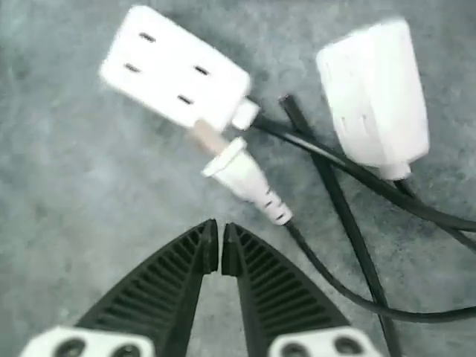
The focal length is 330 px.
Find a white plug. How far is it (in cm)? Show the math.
Position in the image: (367, 70)
Endpoints: (358, 30), (399, 178)
Size in the image = √((399 − 358)² + (178 − 30)²) = 154 px
Physical size ≈ 5.6 cm
Distance from the camera = focal length × physical size / size in the image = 330 × 5.6 / 154 = 12.0 cm
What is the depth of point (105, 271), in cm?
15.6
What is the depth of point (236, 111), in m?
0.130
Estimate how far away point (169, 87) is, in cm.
12.4
